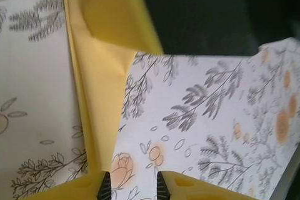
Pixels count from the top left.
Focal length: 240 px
Operator: What is the two-direction offset between the gripper axis and the yellow paper @ 89,37? Reply in plain English.
Robot: Shift it 0.021 m left and 0.045 m up.
Operator: Compute the distance along the gripper's forward axis from the finger tips to the yellow paper @ 89,37. Reply in plain English.
Robot: 0.044 m forward.
